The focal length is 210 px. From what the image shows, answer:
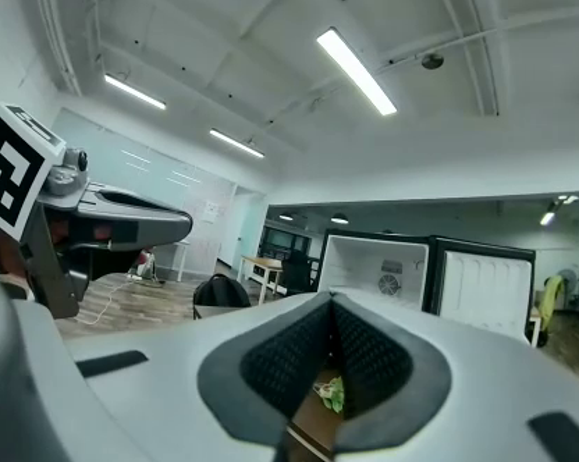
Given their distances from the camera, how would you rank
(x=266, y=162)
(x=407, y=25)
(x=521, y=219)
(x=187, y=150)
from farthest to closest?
(x=266, y=162) → (x=187, y=150) → (x=521, y=219) → (x=407, y=25)

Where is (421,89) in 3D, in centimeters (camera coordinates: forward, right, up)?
(211.9, 178.2, 194.2)

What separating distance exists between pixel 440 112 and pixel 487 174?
1.263 m

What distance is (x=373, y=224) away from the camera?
14.953 ft

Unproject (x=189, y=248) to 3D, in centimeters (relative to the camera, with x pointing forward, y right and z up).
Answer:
(475.2, -225.3, -43.1)

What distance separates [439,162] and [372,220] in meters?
2.330

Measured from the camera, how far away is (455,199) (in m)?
2.221

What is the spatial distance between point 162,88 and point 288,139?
3.034 meters

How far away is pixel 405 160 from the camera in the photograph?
280.9cm

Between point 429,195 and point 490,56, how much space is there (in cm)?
193.7

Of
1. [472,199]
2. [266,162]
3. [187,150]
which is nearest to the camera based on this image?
[472,199]

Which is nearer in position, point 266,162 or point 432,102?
point 432,102

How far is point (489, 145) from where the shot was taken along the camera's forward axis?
1.825 m

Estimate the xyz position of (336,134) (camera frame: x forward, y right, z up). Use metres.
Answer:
(4.014, 0.938, 2.026)

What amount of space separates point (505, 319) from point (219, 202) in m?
5.304

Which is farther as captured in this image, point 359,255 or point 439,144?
point 439,144

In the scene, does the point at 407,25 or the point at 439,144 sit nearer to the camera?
the point at 407,25

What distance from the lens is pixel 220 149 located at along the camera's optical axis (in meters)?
5.000

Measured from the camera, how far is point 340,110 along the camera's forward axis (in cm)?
321.7

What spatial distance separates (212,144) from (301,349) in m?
5.576

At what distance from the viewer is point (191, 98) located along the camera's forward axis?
3.820 m

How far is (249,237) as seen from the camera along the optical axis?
566.6 centimetres

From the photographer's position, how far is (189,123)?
4.505 metres
